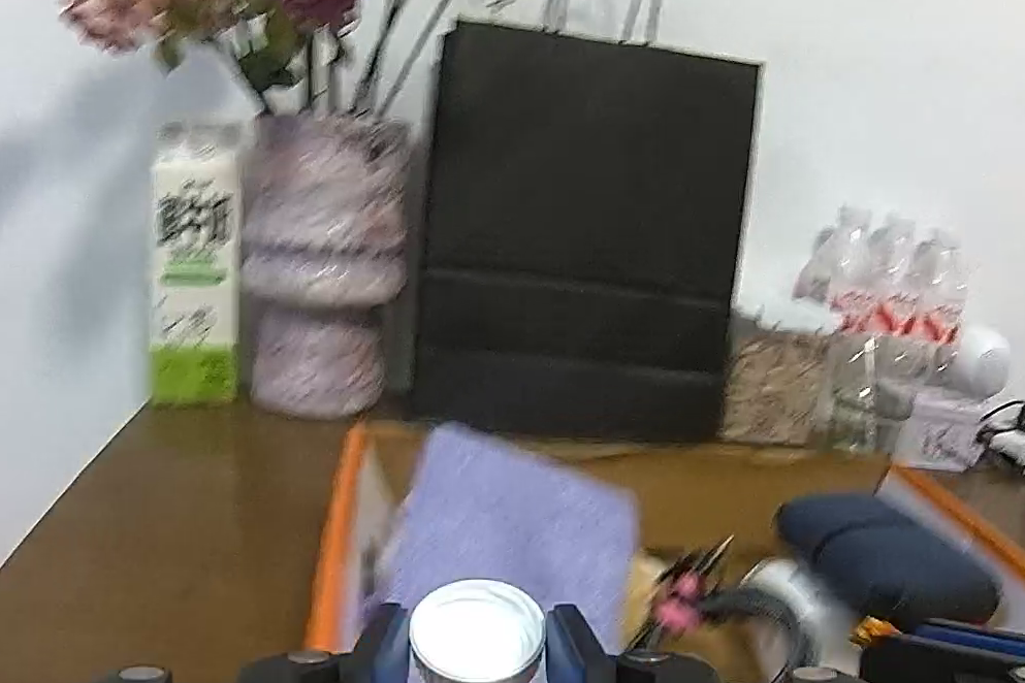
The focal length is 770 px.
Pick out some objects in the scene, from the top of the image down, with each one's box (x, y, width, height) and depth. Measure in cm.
1. black paper bag: [411, 22, 350, 419], 58.6 cm
2. marbled flower vase: [242, 113, 168, 305], 55.6 cm
3. green white milk carton: [150, 123, 93, 281], 60.0 cm
4. clear plastic water bottle: [825, 206, 51, 127], 68.3 cm

